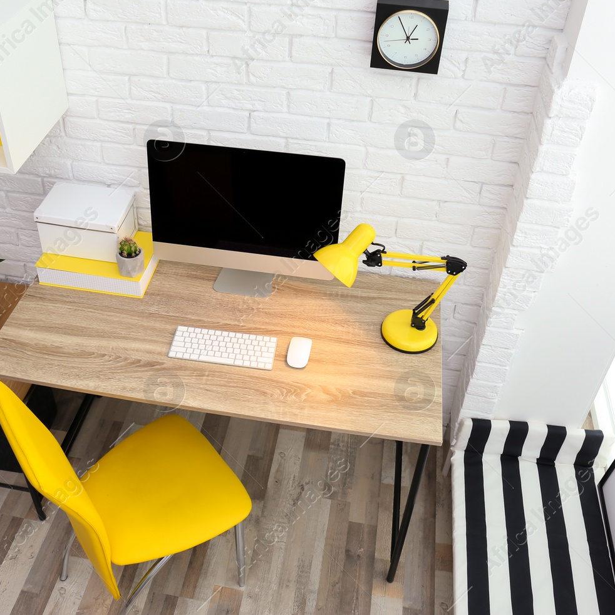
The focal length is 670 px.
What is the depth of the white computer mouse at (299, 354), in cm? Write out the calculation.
Edge pixels: (302, 337), (295, 368)
True span ≈ 9.6 cm
Span in the image = √((302 − 295)² + (368 − 337)²) = 32 px
Depth = focal length × true span / span in the image = 670 × 9.6 / 32 = 201.0 cm
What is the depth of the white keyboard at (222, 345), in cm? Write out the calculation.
Edge pixels: (172, 341), (274, 353)
True span ≈ 31.4 cm
Span in the image = √((274 − 172)² + (353 − 341)²) = 103 px
Depth = focal length × true span / span in the image = 670 × 31.4 / 103 = 204.3 cm
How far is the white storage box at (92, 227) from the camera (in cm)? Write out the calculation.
Edge pixels: (34, 219), (137, 219)
True span ≈ 34.2 cm
Span in the image = 137 − 34 = 103 px
Depth = focal length × true span / span in the image = 670 × 34.2 / 103 = 222.5 cm
